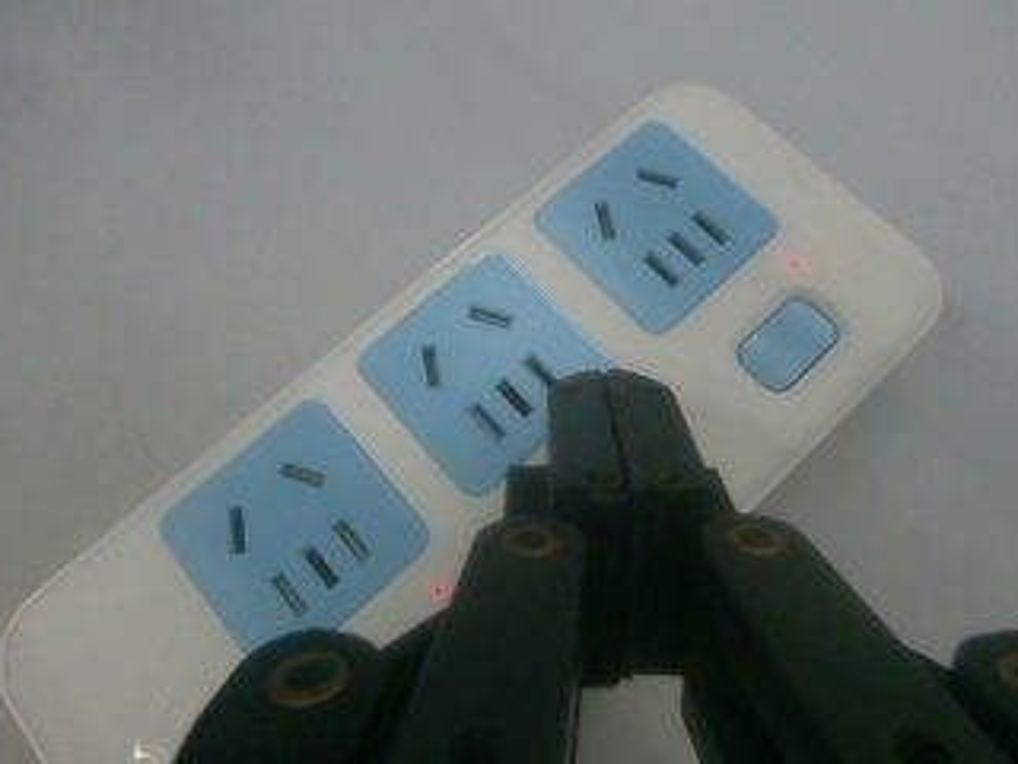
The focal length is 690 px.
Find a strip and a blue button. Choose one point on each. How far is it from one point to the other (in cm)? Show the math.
Strip: pixel (348, 463), depth ≈ 11.6 cm
Blue button: pixel (787, 342), depth ≈ 12.1 cm
Offset in the image plane ≈ 7.8 cm
Depth offset = 12.1 - 11.6 = 0.5 cm
Total distance = √(offset in the image plane² + depth offset²) = √(7.8² + 0.5²) = 7.8 cm
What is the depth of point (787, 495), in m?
0.142
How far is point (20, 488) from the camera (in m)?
0.148
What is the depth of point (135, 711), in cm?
10.6
